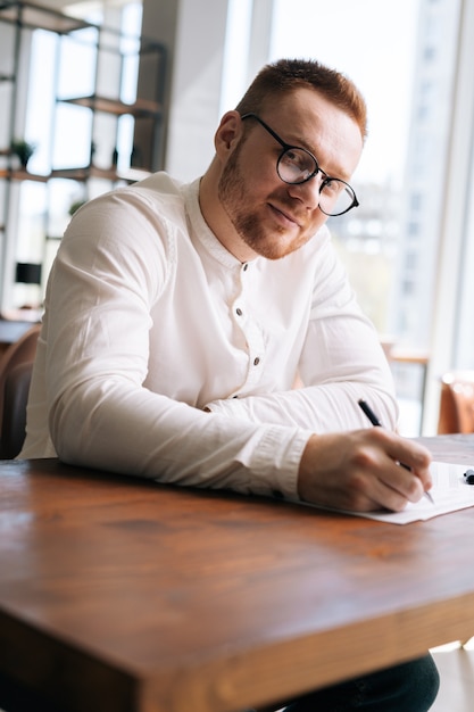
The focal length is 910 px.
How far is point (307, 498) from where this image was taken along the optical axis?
3.50 feet

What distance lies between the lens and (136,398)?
1.16 m

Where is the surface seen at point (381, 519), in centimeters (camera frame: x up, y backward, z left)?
(-18, -102, -16)

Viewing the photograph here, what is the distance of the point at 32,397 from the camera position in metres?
1.53

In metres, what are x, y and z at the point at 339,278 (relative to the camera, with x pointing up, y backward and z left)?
(0.17, -1.95, -0.22)

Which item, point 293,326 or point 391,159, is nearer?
point 293,326

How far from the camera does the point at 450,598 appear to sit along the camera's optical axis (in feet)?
2.45

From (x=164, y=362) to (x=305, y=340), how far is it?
420mm

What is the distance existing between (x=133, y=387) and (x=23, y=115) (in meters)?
9.24

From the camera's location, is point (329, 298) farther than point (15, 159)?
No

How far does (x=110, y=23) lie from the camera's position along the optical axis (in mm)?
8805

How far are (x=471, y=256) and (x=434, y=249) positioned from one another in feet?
0.79

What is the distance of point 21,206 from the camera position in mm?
9523

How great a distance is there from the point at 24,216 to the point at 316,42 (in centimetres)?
436

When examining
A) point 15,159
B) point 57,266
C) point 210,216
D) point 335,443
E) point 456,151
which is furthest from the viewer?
point 15,159

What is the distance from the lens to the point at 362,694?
1.27m

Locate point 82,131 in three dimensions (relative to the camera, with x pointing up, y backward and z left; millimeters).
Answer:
(2126, -8602, 1464)

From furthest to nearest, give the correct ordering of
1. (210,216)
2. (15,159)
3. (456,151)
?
(15,159) → (456,151) → (210,216)

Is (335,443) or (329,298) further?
(329,298)

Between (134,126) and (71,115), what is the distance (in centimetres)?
217

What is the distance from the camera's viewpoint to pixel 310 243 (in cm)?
186

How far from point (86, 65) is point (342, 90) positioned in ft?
24.6

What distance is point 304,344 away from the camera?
1.86 metres
